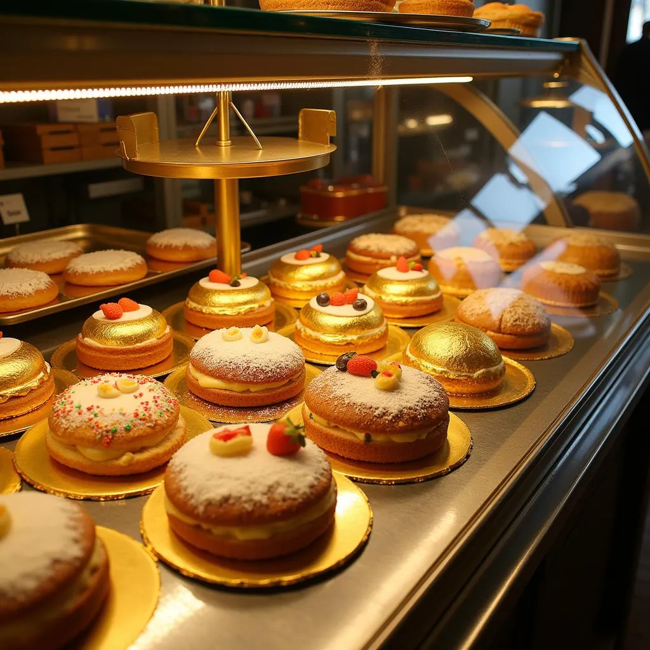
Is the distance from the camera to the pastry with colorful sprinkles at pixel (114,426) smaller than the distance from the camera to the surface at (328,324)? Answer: yes
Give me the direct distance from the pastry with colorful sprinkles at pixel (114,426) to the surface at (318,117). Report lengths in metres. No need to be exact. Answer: about 0.33 metres
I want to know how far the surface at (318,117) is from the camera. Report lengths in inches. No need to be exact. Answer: about 35 inches
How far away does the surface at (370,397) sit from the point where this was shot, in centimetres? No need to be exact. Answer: about 76 centimetres
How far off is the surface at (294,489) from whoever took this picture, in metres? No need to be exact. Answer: about 0.64 metres
